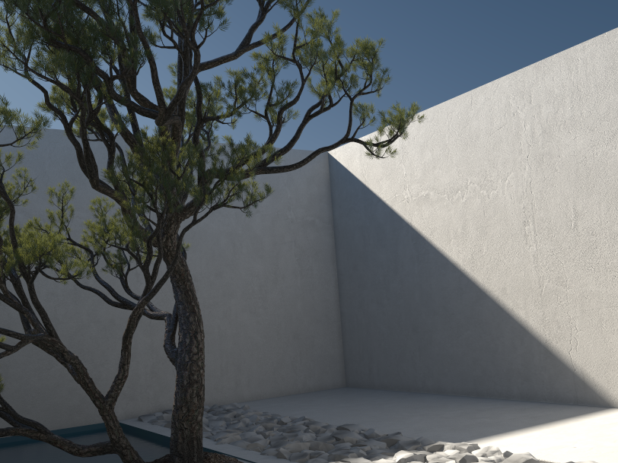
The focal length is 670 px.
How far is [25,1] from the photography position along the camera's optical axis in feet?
8.84

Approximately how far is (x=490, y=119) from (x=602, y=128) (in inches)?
42.8

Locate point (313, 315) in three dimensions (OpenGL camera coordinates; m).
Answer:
(0.05, -0.95, -7.57)

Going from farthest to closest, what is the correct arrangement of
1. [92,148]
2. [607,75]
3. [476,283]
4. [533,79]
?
[92,148], [476,283], [533,79], [607,75]

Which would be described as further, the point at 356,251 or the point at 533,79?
the point at 356,251

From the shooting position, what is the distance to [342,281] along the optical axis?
25.4 feet

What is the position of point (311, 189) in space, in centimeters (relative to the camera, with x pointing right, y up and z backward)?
(3, 48, -781)

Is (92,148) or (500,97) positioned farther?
(92,148)

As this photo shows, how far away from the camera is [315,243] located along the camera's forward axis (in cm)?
773

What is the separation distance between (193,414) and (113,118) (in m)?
1.61

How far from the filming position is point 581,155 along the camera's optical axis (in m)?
5.23

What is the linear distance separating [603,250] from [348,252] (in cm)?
314

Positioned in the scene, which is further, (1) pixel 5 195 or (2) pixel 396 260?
(2) pixel 396 260

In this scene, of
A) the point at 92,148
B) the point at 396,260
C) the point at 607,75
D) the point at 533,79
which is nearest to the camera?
the point at 607,75

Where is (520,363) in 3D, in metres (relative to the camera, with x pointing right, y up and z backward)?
(1.79, -1.12, -5.64)

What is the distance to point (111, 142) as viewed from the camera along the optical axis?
341 cm

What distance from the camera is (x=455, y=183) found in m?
6.31

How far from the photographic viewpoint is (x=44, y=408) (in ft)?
19.2

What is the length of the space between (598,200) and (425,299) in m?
2.02

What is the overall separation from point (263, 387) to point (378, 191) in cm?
243

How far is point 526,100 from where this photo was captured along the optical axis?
567 cm

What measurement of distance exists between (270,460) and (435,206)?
3361 millimetres

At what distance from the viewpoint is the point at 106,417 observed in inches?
129
